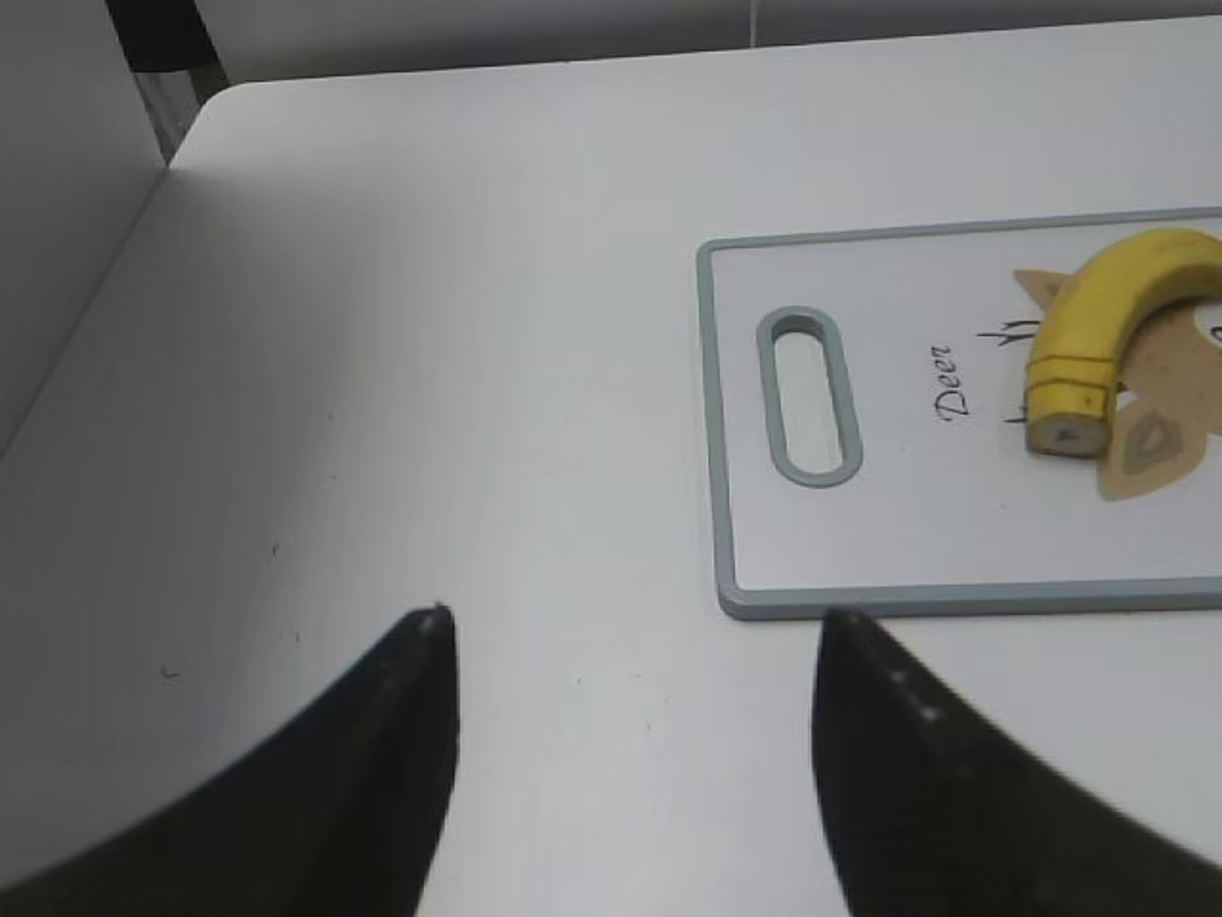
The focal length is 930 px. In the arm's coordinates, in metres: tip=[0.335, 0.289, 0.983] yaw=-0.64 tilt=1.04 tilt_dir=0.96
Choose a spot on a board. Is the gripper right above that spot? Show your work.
Board: at (879, 554)
Going straight down, the gripper lands: below the image
Offset right in the image ≈ 0.095 m
Offset up in the image ≈ 0.152 m
Image right, in the arm's axes = (cos(yaw), sin(yaw)) = (cos(-0.64), sin(-0.64)) = (0.802, -0.597)
Image up, in the arm's axes = (-sin(yaw), cos(yaw)) = (0.597, 0.802)
Move = offset right · image right + offset up · image up = 0.095 · (0.802, -0.597) + 0.152 · (0.597, 0.802) = (0.167, 0.065) m
Goal = tip + move = (0.335, 0.289) + (0.167, 0.065) = (0.502, 0.354) m
Distance to move = √(0.167² + 0.065²) = 0.179 m
Lined up (within 0.02 m)? 0.179 ≥ 0.02, so no
